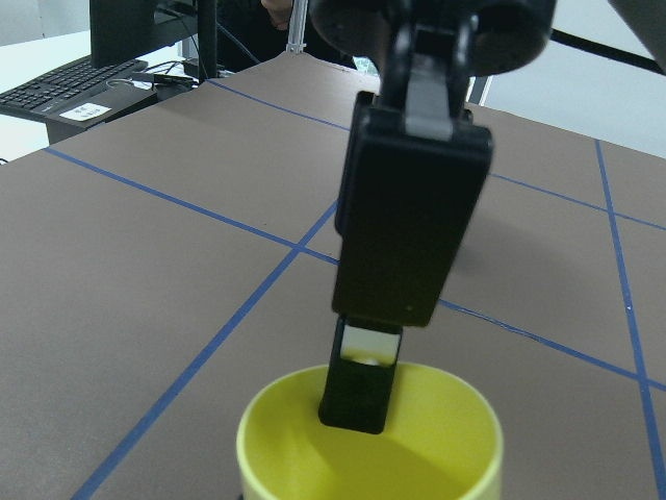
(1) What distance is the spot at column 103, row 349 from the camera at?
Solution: About 0.420 m
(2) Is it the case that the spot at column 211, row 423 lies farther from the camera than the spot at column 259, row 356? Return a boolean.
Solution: False
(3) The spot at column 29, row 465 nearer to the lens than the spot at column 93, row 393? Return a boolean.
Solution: True
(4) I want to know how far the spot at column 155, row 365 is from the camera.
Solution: About 0.416 m
